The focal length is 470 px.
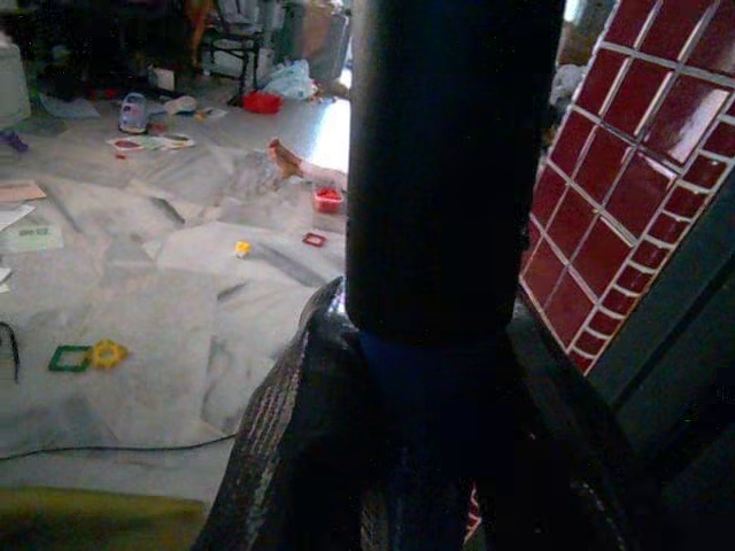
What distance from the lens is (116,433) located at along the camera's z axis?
93.0cm

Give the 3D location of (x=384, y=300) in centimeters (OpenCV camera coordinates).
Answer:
(0.2, 0.4, 6.2)

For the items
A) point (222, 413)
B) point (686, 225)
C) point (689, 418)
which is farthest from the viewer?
point (222, 413)

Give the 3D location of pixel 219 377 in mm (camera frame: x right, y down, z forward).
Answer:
(-346, 253, 1097)

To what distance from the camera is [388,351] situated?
64 millimetres

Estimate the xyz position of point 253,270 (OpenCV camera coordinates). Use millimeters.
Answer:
(-356, 3, 1457)

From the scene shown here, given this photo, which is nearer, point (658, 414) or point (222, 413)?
point (658, 414)

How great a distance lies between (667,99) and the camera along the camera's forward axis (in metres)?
0.309

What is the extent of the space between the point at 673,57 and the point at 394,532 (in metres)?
0.357

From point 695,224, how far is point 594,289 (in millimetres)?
89

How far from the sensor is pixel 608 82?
0.372m

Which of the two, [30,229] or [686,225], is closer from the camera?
[686,225]

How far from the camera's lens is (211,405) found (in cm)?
102.9

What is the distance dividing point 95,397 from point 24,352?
8.27 inches

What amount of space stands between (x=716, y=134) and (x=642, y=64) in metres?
0.097

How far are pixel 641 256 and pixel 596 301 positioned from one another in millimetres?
50

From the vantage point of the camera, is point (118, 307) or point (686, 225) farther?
point (118, 307)

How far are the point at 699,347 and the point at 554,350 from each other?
12.76 inches

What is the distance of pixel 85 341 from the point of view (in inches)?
43.12

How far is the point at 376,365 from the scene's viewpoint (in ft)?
0.213

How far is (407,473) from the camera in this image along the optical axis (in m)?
0.071

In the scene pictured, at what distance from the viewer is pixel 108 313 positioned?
1.180 metres

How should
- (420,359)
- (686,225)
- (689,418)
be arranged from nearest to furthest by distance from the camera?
(420,359) → (686,225) → (689,418)
